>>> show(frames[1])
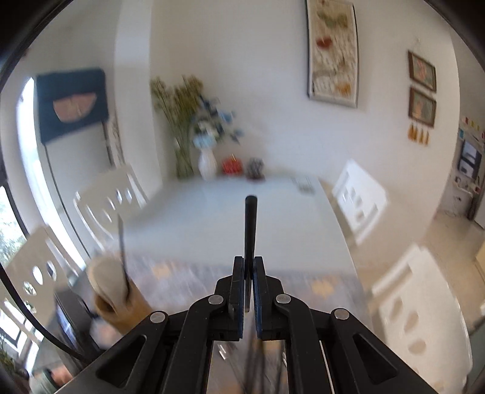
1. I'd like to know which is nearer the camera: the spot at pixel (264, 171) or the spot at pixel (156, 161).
spot at pixel (156, 161)
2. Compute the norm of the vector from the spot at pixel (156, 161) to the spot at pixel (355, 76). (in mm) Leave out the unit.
1064
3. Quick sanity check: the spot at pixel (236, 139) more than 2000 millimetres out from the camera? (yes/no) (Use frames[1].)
no
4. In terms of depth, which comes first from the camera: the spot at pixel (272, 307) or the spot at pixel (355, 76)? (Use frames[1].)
spot at pixel (272, 307)
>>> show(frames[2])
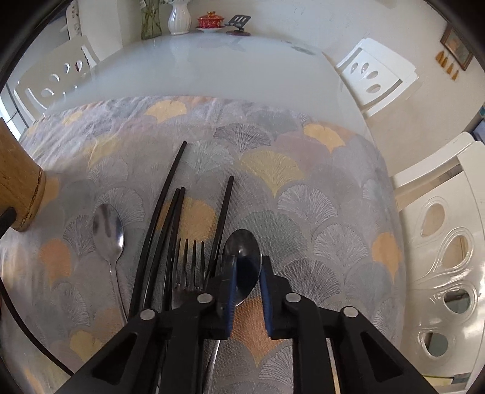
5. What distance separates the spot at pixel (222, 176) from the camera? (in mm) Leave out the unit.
158
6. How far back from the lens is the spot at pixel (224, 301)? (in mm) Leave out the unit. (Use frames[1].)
76
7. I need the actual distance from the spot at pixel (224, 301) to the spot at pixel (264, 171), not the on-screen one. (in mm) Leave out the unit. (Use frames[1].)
949
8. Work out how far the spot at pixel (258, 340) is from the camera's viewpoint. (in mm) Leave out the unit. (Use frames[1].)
291
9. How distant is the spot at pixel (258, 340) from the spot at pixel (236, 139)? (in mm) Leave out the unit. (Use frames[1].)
861
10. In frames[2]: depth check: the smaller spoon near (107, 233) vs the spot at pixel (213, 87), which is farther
spot at pixel (213, 87)
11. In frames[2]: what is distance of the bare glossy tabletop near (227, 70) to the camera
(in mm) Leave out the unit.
266
